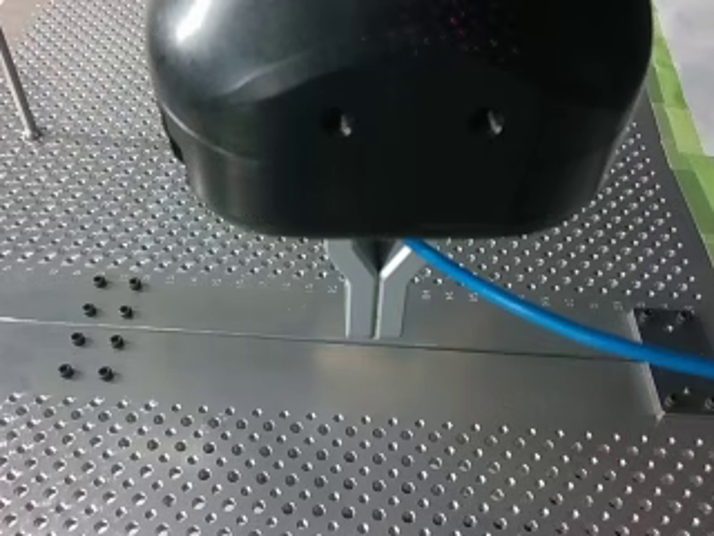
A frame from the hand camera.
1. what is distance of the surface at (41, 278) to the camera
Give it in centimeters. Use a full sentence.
The range from the camera to the surface at (41, 278) is 56.7 cm.
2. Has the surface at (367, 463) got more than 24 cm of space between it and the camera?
yes
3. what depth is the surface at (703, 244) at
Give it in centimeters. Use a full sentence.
From the lens, the surface at (703, 244) is about 63.7 cm away.
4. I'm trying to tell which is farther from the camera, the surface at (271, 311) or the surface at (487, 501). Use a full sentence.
Comparing the surface at (271, 311) with the surface at (487, 501), the object at greater depth is the surface at (271, 311).
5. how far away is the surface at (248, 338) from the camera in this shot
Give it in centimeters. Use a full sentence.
The distance from the camera to the surface at (248, 338) is 53.8 cm.
